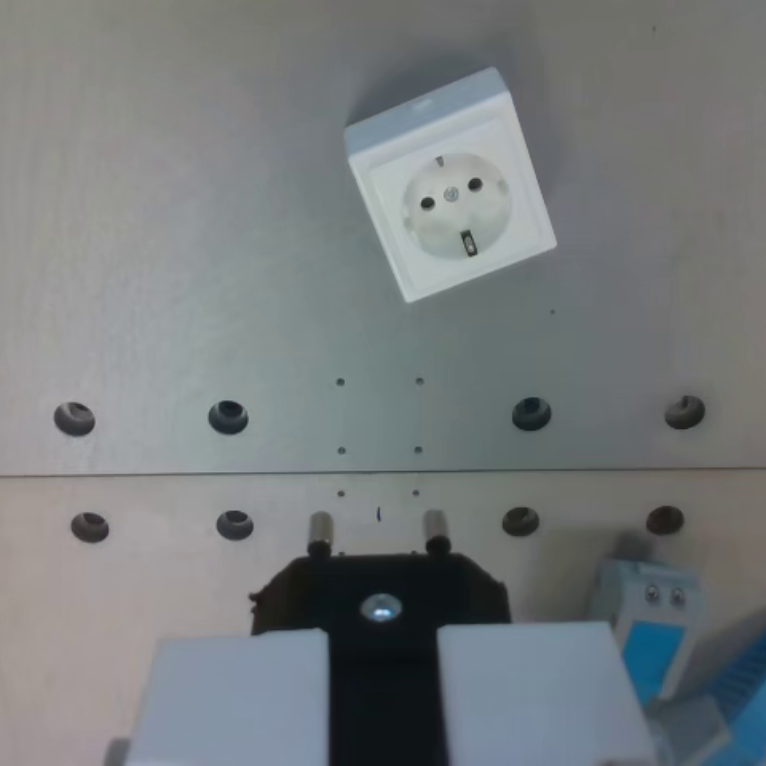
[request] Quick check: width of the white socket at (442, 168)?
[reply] Just about 6.0 centimeters.
